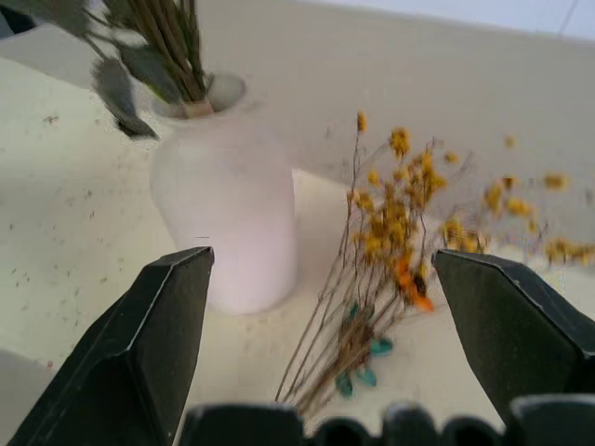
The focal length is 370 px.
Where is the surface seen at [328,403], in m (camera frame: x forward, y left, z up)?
(0.208, -0.021, -0.104)

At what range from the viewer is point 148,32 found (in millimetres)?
140

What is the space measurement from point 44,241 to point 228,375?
197 millimetres

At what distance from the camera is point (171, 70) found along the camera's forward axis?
0.153 metres

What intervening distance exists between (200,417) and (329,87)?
455 millimetres

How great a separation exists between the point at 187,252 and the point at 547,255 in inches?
10.69

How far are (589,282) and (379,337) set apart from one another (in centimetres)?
15.2

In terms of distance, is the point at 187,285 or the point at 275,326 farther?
the point at 275,326

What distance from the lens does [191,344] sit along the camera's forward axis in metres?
0.083

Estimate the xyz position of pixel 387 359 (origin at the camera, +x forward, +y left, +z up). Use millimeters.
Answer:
(223, -58, -84)

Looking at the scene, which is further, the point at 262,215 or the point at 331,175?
the point at 331,175

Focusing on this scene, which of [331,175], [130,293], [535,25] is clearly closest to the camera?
[130,293]

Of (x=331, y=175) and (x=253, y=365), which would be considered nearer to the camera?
(x=253, y=365)

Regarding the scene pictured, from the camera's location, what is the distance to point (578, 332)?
0.198 feet

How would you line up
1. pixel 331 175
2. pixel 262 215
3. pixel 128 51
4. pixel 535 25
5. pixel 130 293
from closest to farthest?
pixel 130 293, pixel 128 51, pixel 262 215, pixel 331 175, pixel 535 25

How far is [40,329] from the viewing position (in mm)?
243

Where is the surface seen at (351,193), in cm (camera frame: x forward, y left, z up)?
(31.2, -5.0, 2.5)

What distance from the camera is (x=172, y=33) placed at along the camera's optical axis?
0.144 m

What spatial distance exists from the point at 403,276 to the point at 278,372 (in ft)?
0.352

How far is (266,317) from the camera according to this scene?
0.801 ft

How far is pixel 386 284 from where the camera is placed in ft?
0.829

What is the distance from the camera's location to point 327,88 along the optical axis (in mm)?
452

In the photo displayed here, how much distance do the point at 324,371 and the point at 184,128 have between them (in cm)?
15.8
